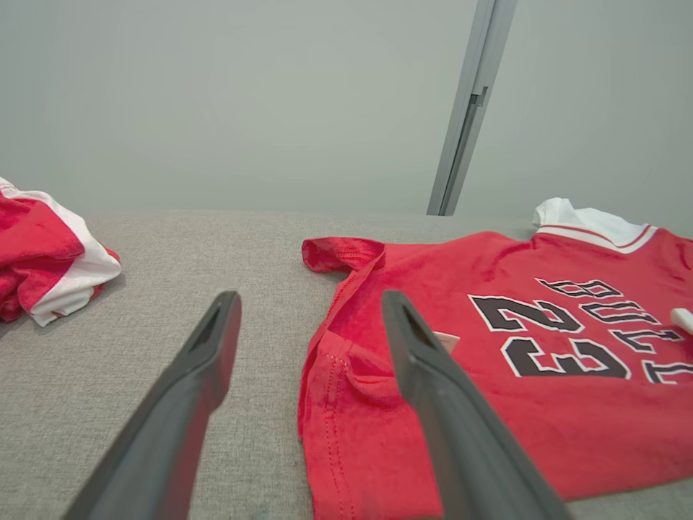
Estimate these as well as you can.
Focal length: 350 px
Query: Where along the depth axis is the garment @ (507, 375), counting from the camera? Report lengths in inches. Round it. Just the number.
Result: 9
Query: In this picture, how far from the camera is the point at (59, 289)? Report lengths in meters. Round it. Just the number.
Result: 0.22
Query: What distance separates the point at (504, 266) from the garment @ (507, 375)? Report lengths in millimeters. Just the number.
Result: 150
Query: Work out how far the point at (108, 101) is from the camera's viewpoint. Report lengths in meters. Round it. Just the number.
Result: 0.61
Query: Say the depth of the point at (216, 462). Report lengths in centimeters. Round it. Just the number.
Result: 17
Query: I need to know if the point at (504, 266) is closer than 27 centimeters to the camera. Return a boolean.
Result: False
